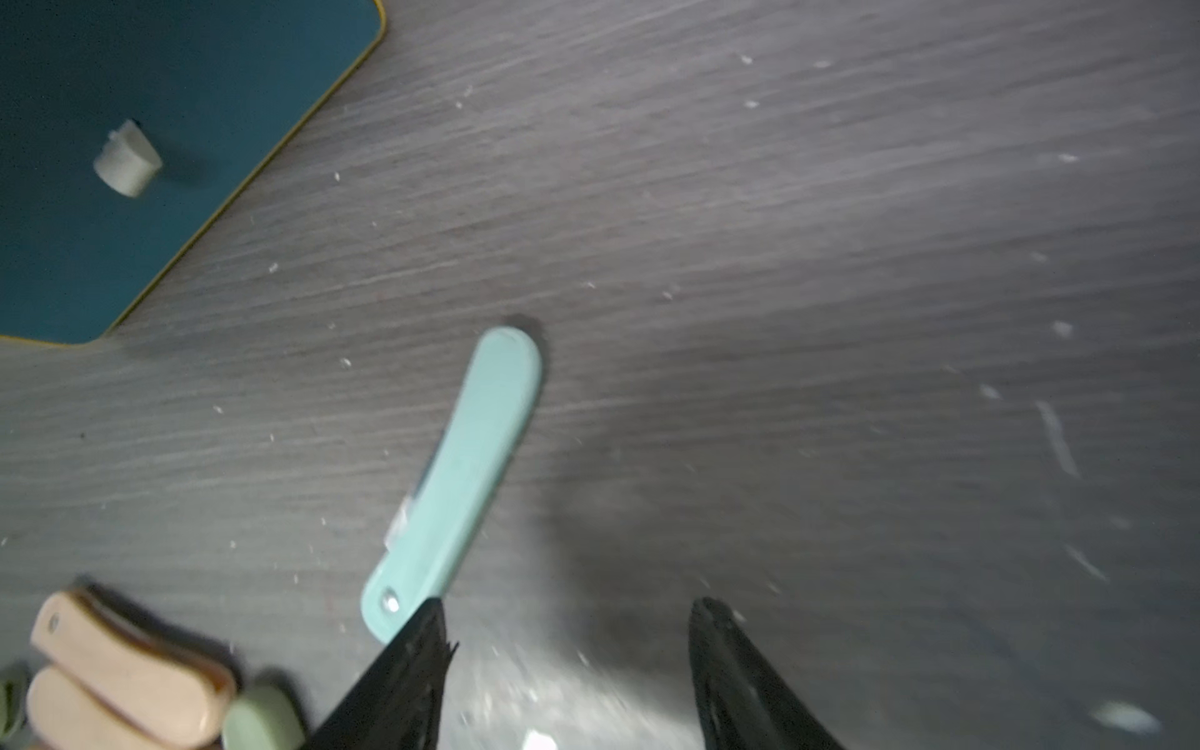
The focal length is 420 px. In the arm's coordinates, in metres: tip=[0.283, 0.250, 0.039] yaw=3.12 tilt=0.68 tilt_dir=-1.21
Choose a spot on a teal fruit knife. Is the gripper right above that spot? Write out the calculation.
Teal fruit knife: pixel (435, 524)
Going straight down, the gripper lands at: (607, 584)
Gap right in the picture ≈ -0.051 m
Gap up in the picture ≈ 0.014 m
Picture right, in the arm's axes = (cos(yaw), sin(yaw)) = (cos(3.12), sin(3.12)) = (-1.000, 0.022)
Picture up, in the arm's axes = (-sin(yaw), cos(yaw)) = (-0.022, -1.000)
Move = gap right * picture right + gap up * picture up = -0.051 * (-1.000, 0.022) + 0.014 * (-0.022, -1.000) = (0.051, -0.015) m
New position = tip + move = (0.283, 0.250) + (0.051, -0.015) = (0.334, 0.235) m
Length of the move = sqrt(0.051^2 + (-0.015)^2) = 0.053 m
Lined up (within 0.02 m)? 0.053 >= 0.02, so no
